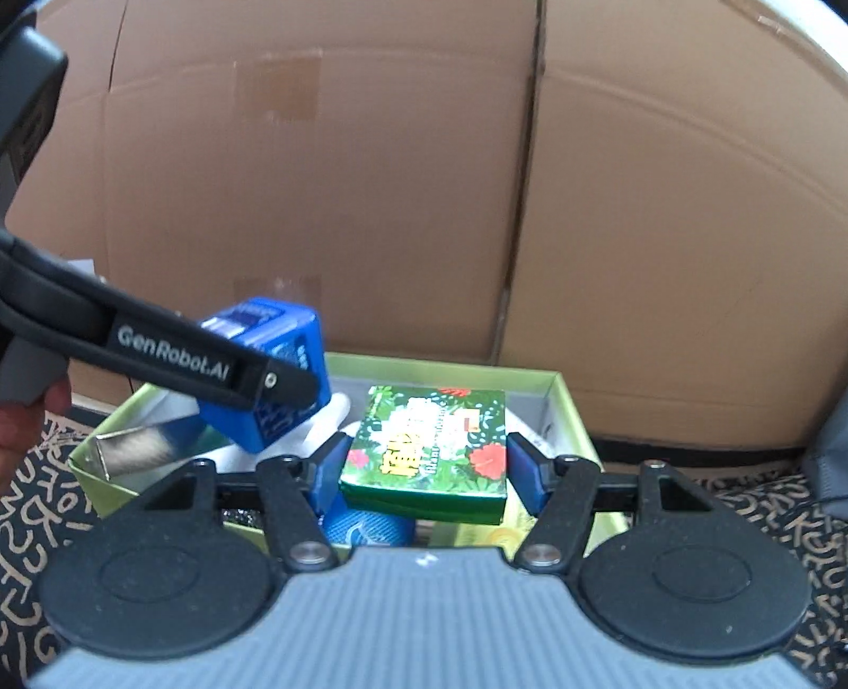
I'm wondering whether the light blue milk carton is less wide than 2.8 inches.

I can't tell, because I don't see any light blue milk carton.

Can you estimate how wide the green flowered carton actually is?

Best guess: 1.9 inches.

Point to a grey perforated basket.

I don't see a grey perforated basket.

